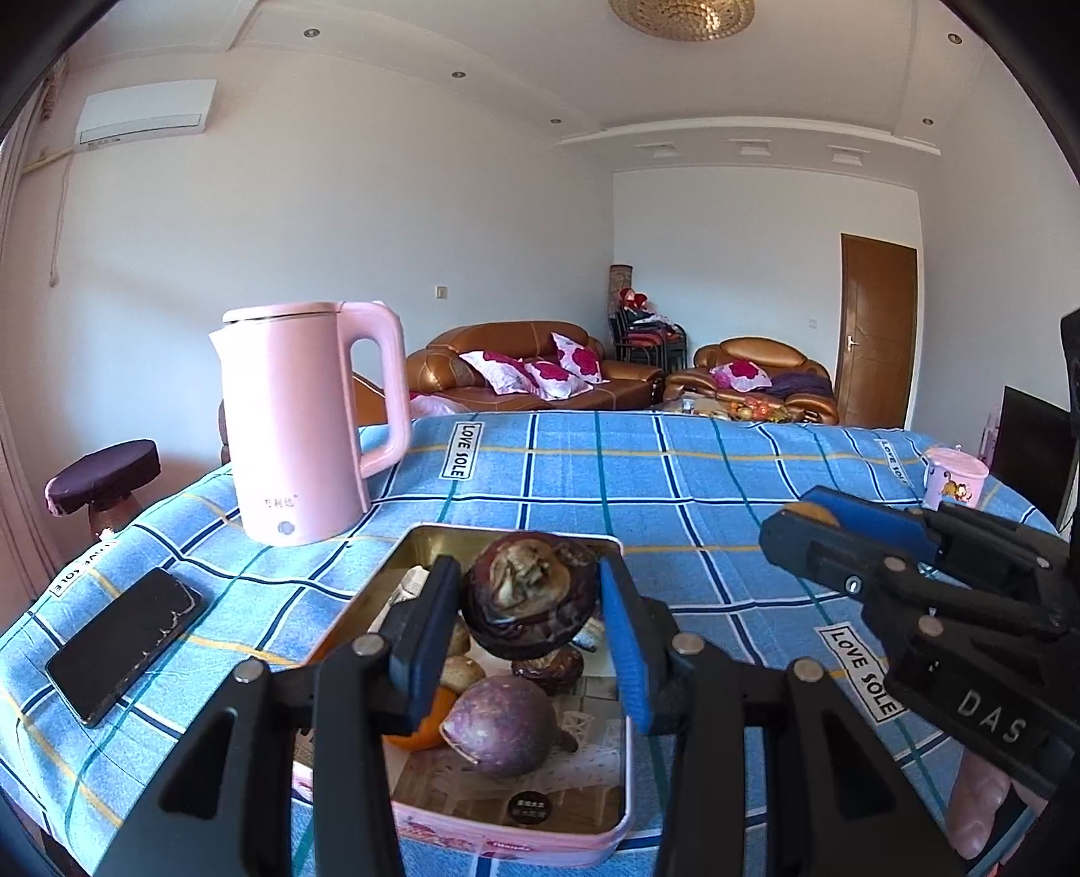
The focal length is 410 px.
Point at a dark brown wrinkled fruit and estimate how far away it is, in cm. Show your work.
Position in the image: (530, 589)
Opposite edges: (465, 586), (593, 608)
Span in the image = √((593 − 465)² + (608 − 586)²) = 130 px
True span ≈ 3.6 cm
Distance from the camera = focal length × true span ÷ span in the image = 410 × 3.6 ÷ 130 = 11.4 cm
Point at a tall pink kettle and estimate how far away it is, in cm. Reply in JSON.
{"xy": [302, 470], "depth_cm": 32.2}
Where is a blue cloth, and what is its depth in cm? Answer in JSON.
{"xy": [684, 488], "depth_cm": 41.0}
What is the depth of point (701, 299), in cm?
384.4
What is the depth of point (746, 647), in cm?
21.7
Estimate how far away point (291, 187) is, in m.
1.629
